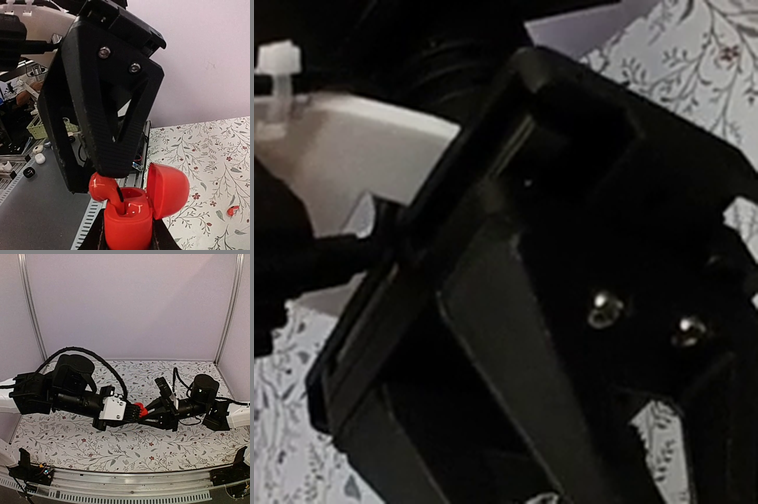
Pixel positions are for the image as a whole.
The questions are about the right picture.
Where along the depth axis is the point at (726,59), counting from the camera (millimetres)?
546 mm, roughly.
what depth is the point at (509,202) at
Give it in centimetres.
It's 13.3 cm away.
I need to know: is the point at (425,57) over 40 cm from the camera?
no
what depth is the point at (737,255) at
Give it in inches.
Approximately 6.2 in.
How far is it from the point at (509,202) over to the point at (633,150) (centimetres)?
About 2.6 cm.
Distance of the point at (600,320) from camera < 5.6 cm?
no
